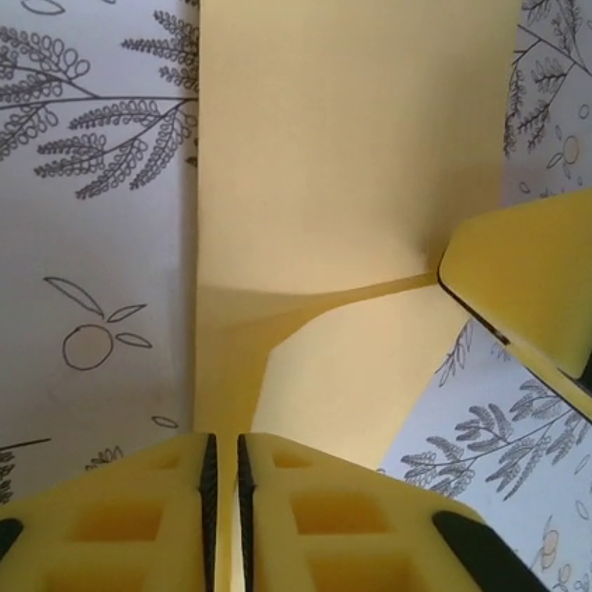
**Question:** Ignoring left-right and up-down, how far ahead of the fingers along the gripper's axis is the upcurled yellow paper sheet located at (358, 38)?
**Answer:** 5.5 cm

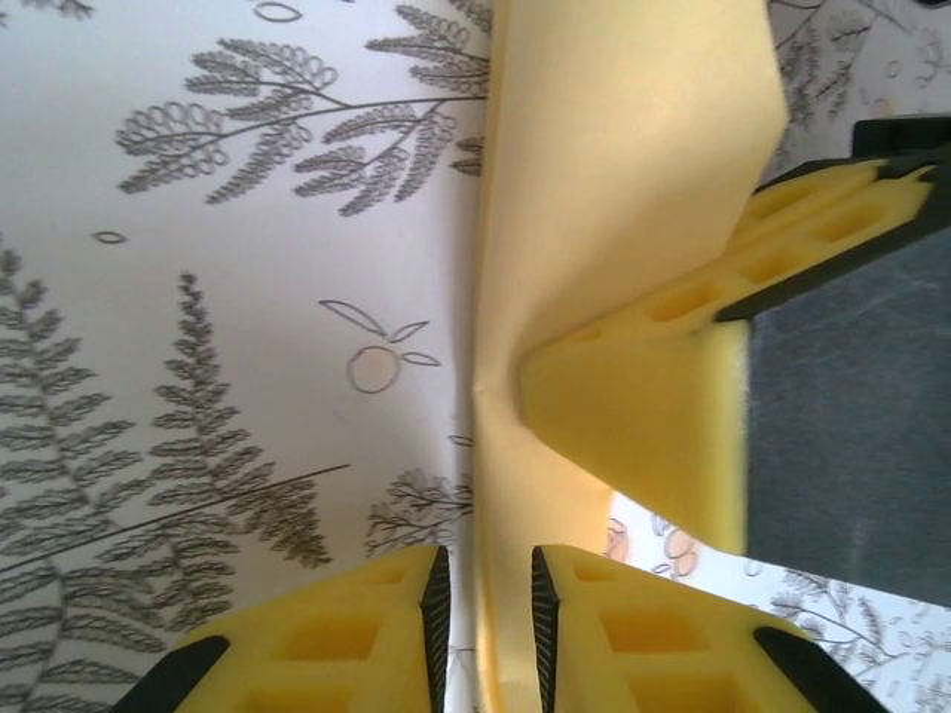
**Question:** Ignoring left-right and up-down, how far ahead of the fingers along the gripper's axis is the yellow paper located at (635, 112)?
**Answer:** 2.1 cm

